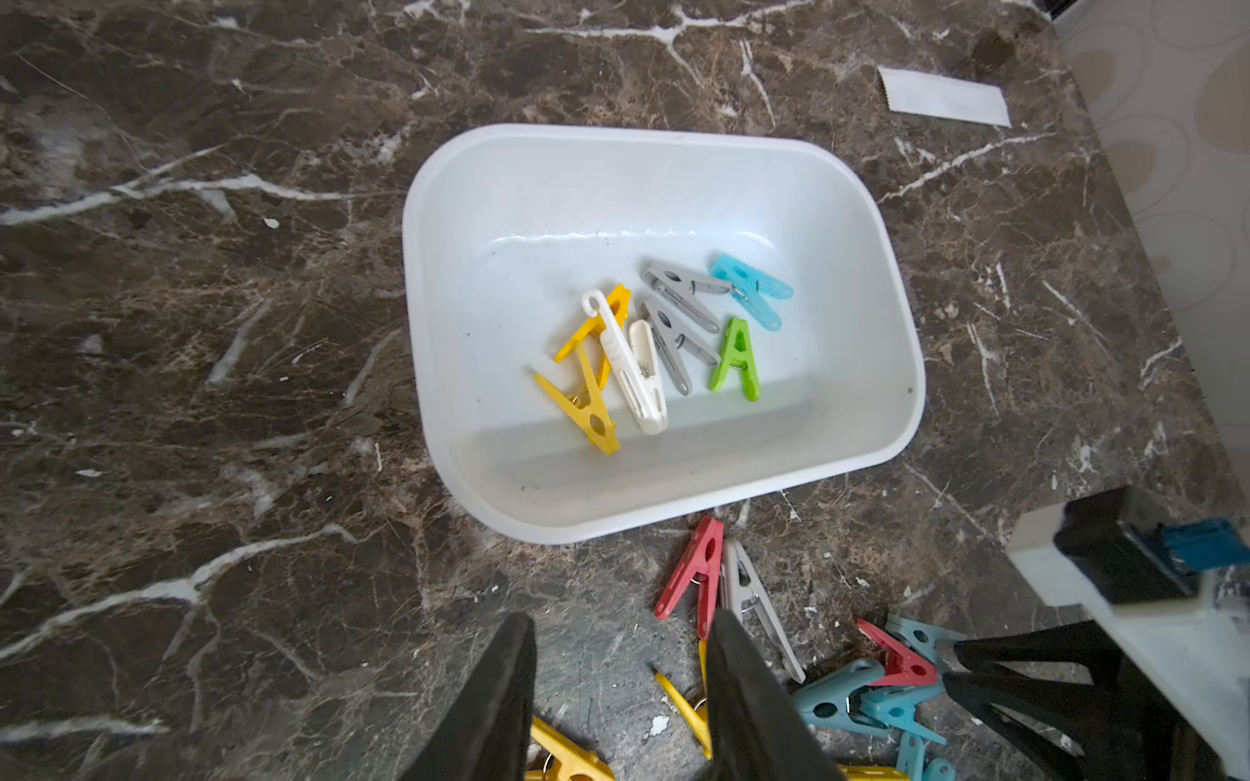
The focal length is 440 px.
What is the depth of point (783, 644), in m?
0.23
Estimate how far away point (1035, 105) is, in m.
0.44
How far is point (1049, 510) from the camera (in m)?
0.20
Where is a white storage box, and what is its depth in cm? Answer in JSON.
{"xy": [420, 270], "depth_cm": 16.3}
